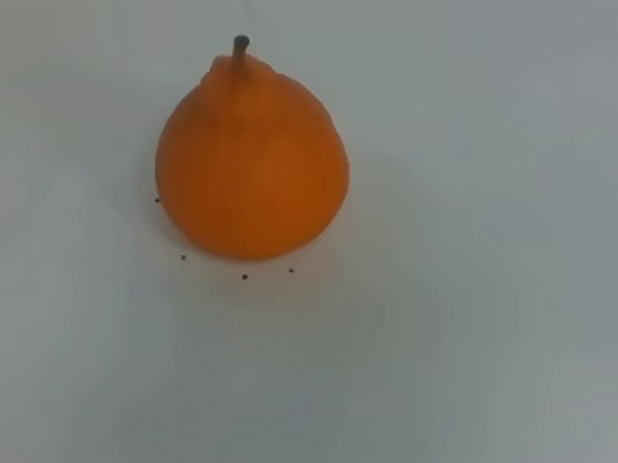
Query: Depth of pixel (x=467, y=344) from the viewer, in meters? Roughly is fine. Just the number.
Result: 0.48
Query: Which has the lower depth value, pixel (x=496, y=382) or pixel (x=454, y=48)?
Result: pixel (x=496, y=382)
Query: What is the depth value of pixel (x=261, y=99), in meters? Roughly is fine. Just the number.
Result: 0.46
